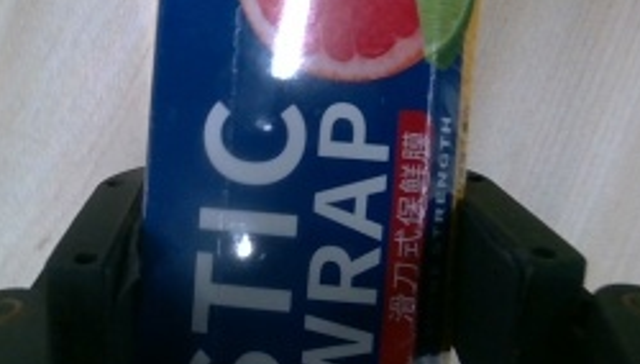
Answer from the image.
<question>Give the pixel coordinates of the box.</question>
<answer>308,201</answer>
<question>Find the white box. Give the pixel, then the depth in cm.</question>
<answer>This image doesn't seem to have a white box in it.</answer>
